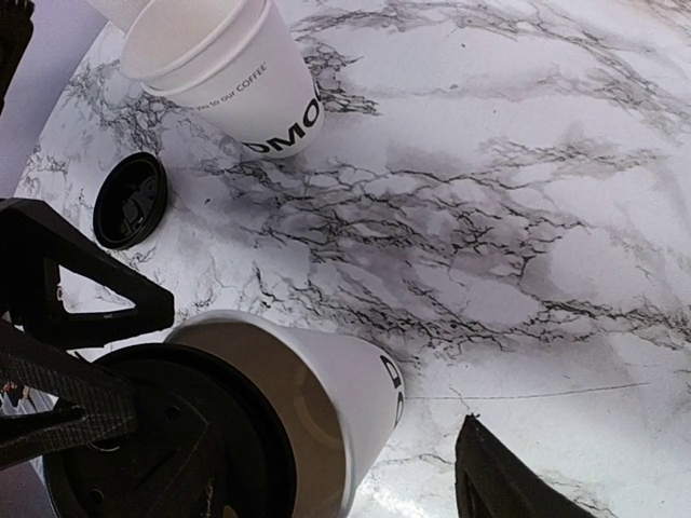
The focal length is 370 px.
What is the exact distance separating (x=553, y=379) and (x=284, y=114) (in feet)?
0.710

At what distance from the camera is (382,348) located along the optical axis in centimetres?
20.8

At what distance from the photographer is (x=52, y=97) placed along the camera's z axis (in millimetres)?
466

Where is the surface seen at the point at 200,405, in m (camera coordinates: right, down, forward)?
(-0.037, 0.040, 0.090)

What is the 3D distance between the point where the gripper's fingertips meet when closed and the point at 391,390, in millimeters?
83

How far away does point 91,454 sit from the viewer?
0.079 metres

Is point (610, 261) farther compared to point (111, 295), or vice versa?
point (111, 295)

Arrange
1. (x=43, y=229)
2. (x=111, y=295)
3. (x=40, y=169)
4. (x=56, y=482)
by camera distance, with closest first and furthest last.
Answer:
(x=56, y=482)
(x=43, y=229)
(x=111, y=295)
(x=40, y=169)

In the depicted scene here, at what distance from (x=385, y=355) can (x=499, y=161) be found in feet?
0.438

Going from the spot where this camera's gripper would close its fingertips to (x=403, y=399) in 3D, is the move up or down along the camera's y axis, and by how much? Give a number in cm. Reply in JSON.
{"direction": "down", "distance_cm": 2.8}

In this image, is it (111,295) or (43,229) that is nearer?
(43,229)

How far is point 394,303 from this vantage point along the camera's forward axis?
211 mm

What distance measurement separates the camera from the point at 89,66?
437 mm

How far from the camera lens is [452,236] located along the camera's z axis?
208 mm

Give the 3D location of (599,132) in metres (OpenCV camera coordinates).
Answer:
(0.167, -0.079, 0.187)

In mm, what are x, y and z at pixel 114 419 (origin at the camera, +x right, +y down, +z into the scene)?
(-58, 43, 79)

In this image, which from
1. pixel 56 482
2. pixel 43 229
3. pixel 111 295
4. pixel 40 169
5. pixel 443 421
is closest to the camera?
pixel 56 482

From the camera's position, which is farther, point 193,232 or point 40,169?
point 40,169

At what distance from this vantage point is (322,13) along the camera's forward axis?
0.284 meters

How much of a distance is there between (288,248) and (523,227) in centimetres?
14.6

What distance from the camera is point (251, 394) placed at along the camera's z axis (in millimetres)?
95

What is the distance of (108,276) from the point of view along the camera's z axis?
12.1cm

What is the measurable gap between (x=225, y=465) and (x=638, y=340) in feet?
0.695

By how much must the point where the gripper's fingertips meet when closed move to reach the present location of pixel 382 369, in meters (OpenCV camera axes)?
(0.021, 0.002, 0.077)

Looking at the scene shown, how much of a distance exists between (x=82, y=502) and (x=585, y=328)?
231mm

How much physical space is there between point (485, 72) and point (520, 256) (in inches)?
5.11

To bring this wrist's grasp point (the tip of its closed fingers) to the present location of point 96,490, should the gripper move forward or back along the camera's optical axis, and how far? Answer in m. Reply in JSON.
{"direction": "back", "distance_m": 0.021}
